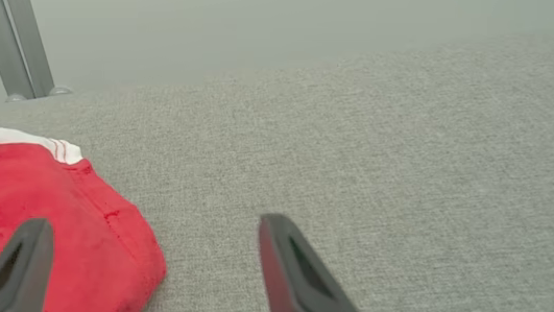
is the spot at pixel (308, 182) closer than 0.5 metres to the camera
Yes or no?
Yes.

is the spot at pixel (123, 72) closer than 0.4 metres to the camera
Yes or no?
No.

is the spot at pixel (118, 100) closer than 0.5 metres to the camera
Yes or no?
Yes.

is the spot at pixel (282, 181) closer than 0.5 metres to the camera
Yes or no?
Yes.

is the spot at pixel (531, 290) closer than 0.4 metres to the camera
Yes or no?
Yes.

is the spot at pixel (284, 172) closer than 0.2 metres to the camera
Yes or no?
No.

